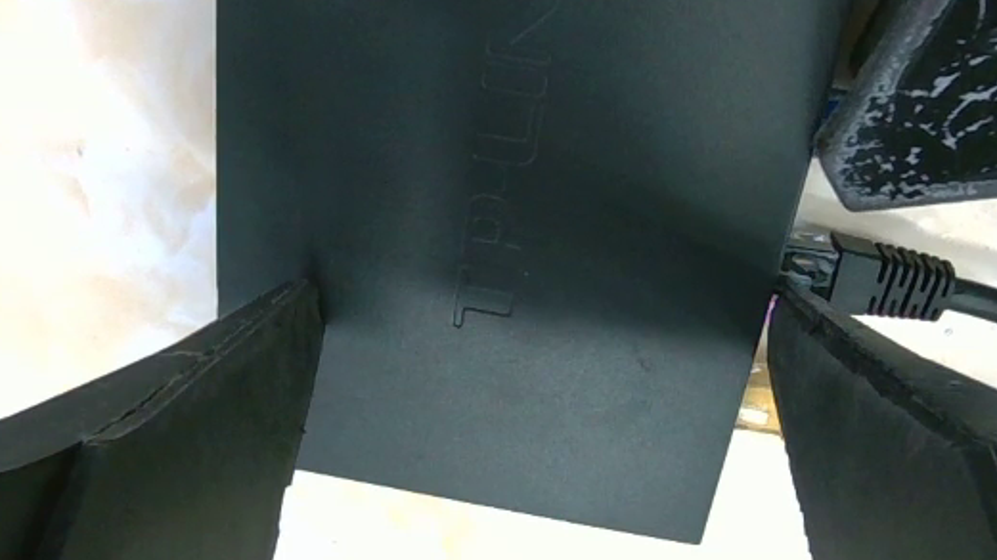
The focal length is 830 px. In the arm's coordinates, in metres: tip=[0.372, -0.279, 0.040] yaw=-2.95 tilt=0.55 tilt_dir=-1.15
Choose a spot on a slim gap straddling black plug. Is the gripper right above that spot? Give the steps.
Slim gap straddling black plug: pixel (881, 281)
Going straight down, the gripper lands at: (535, 307)
Gap right in the picture ≈ 0.062 m
Gap up in the picture ≈ 0.005 m
Picture right, in the arm's axes = (cos(yaw), sin(yaw)) = (cos(-2.95), sin(-2.95)) = (-0.982, -0.190)
Picture up, in the arm's axes = (-sin(yaw), cos(yaw)) = (0.190, -0.982)
Move = gap right * picture right + gap up * picture up = 0.062 * (-0.982, -0.190) + 0.005 * (0.190, -0.982) = (-0.060, -0.017) m
Goal = tip + move = (0.372, -0.279) + (-0.060, -0.017) = (0.312, -0.296) m
Length of the move = sqrt((-0.060)^2 + (-0.017)^2) = 0.062 m
Lined up (within 0.02 m)? 0.062 >= 0.02, so no
